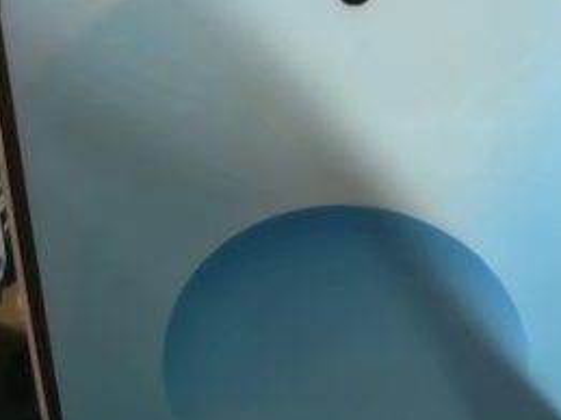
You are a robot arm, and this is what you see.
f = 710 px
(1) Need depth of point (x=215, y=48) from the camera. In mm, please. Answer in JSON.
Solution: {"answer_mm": 68}
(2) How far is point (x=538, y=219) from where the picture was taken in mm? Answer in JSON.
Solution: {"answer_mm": 69}
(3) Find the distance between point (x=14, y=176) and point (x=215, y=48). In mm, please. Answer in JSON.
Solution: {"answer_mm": 24}
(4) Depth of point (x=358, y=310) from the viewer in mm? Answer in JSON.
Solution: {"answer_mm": 74}
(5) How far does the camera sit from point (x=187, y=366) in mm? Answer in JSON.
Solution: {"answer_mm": 78}
